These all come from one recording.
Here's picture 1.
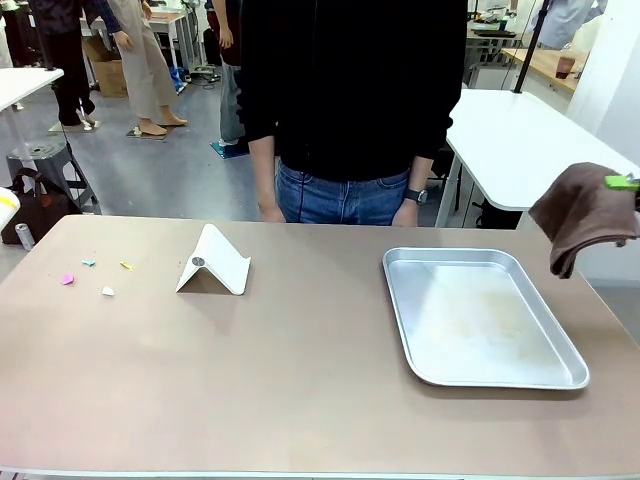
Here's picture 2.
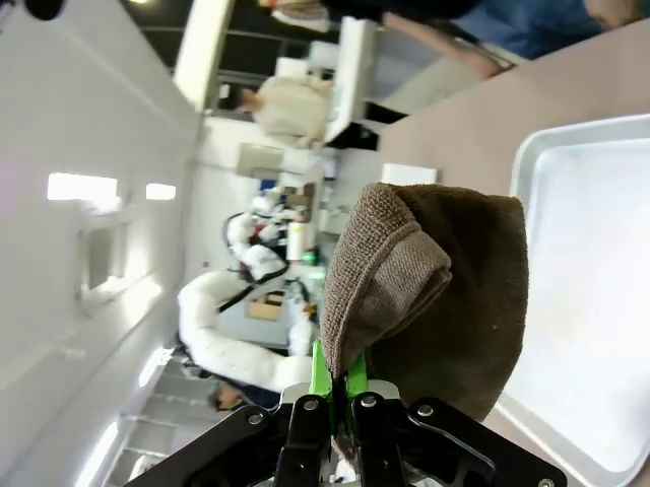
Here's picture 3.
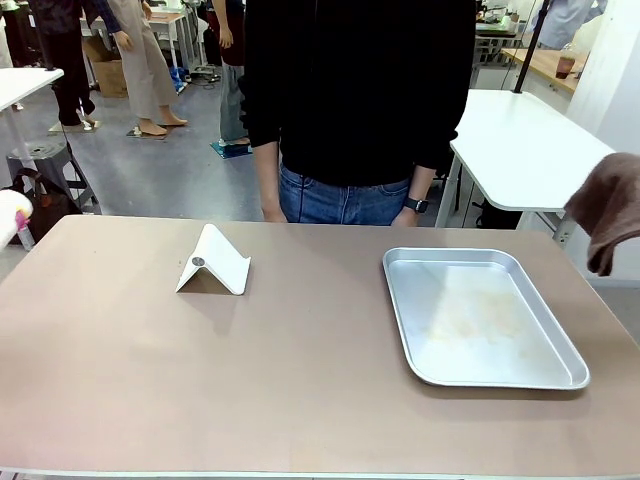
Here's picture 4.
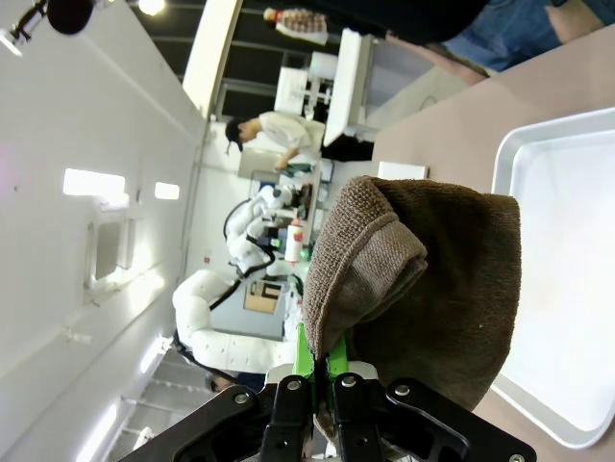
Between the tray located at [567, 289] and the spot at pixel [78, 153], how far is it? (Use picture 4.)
8.9 feet
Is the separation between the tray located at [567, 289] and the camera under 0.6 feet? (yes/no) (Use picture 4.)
no
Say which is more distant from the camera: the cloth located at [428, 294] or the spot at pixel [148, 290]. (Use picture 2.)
the spot at pixel [148, 290]
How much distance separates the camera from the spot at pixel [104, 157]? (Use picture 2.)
8.6 feet
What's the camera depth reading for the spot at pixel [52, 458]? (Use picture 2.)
5.8 feet
